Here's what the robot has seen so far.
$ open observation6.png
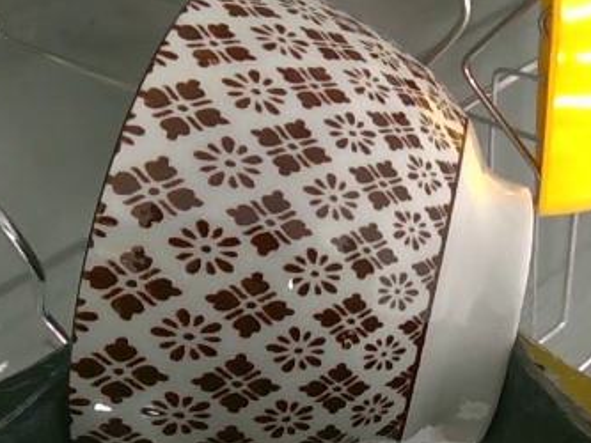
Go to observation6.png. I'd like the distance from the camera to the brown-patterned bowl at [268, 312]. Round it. 9cm
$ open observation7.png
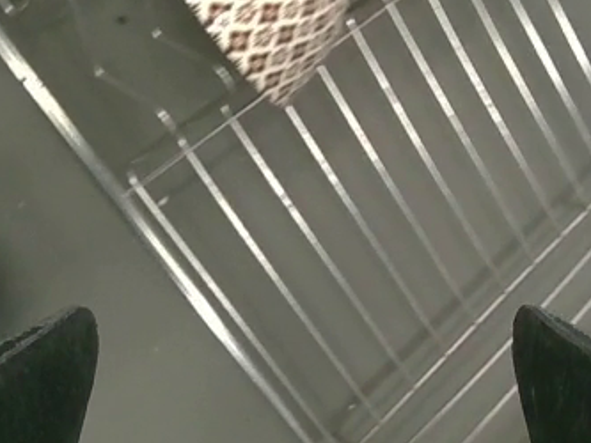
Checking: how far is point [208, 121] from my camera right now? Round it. 38cm
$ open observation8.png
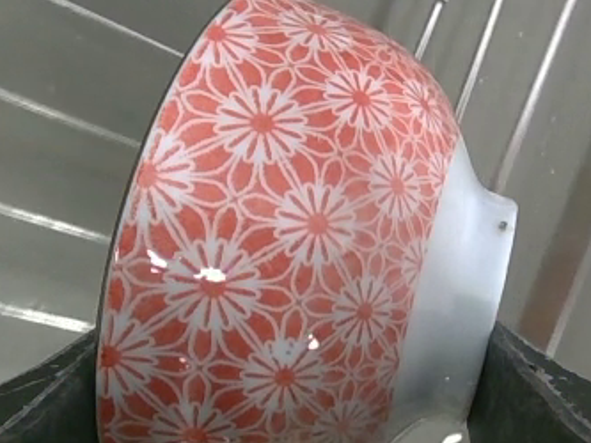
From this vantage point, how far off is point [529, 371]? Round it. 10cm
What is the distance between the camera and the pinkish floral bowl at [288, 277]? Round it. 10cm
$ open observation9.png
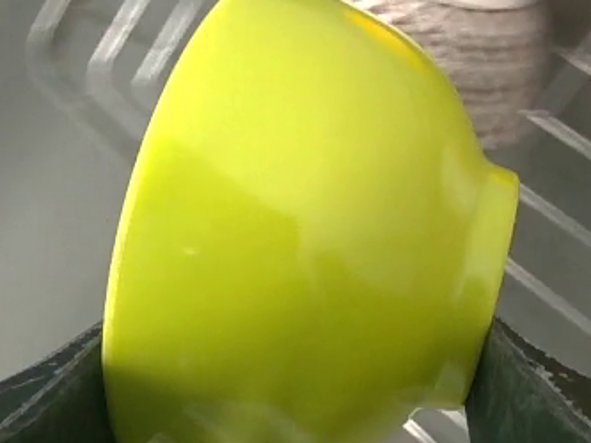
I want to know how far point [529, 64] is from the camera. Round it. 26cm
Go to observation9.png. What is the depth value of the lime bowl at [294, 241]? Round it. 11cm
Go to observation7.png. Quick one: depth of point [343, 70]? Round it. 42cm
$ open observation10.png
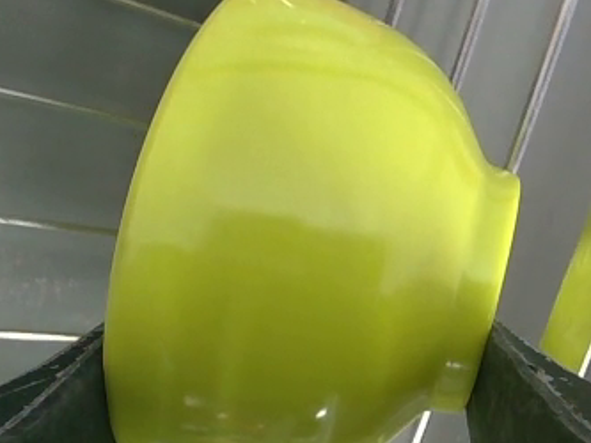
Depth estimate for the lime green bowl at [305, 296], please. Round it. 11cm
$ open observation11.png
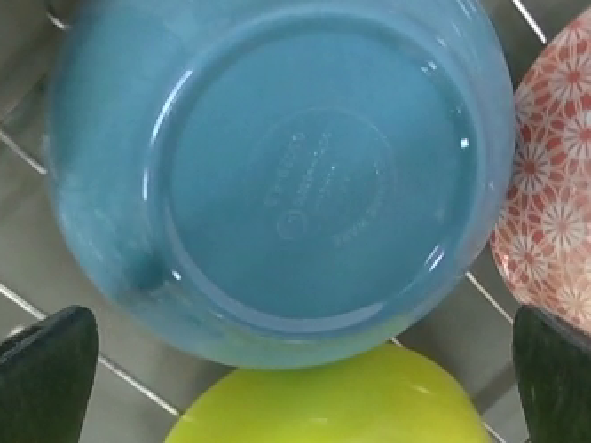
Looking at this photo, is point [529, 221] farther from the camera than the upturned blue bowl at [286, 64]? Yes
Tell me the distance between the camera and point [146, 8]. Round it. 13cm
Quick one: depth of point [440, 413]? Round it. 18cm
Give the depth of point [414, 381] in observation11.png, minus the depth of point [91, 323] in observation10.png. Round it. -3cm
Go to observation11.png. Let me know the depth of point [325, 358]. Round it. 16cm
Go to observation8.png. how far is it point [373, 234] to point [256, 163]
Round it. 2cm
